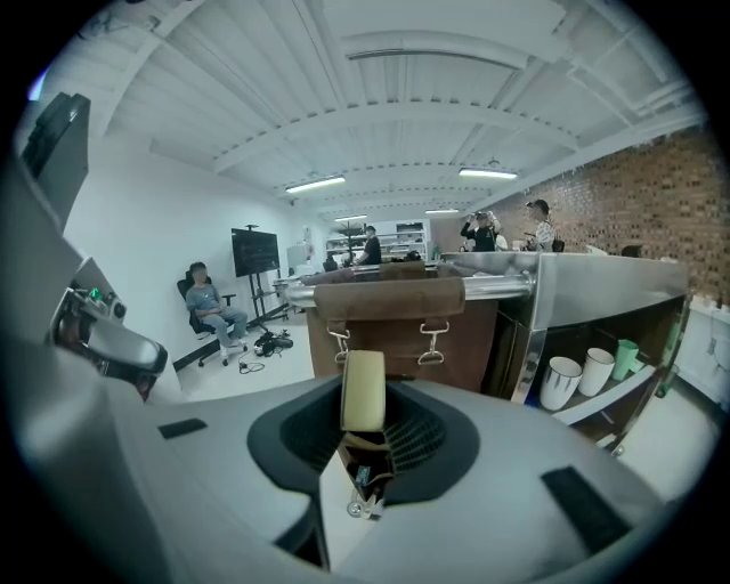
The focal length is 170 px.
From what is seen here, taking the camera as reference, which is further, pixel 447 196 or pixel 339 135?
pixel 447 196

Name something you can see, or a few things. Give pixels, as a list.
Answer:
- chair (185,285)

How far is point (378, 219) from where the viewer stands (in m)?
4.80

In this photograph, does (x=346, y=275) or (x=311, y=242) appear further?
(x=311, y=242)

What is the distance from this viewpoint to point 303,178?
11.073 feet

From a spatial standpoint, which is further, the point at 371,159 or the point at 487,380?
the point at 371,159

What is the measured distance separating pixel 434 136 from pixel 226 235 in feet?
13.24

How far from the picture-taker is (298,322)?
3454 millimetres

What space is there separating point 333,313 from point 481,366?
214 millimetres

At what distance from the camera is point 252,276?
10.793 feet

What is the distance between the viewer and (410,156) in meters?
2.73

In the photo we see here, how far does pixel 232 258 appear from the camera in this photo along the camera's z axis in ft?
9.21

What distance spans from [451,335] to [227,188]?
4.26 meters

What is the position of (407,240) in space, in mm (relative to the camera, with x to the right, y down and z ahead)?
(1189, -1367, 4646)

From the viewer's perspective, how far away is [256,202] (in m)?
3.32

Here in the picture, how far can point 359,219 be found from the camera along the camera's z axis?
483.9cm

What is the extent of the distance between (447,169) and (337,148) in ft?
7.70

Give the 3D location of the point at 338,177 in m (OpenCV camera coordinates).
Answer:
(-0.536, -2.182, 2.992)
